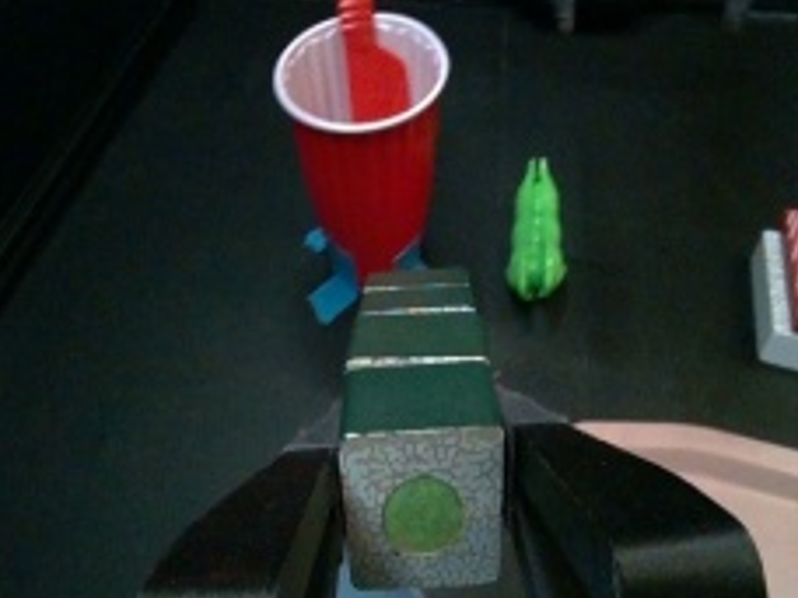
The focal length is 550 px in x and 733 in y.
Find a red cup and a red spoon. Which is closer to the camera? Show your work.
Red cup: pixel (369, 183), depth ≈ 30.7 cm
Red spoon: pixel (379, 82), depth ≈ 34.0 cm
Comparison: 30.7 < 34.0
Closer: red cup
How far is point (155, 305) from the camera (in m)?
0.385
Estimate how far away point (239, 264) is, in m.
0.401
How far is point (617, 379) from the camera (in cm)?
33.5
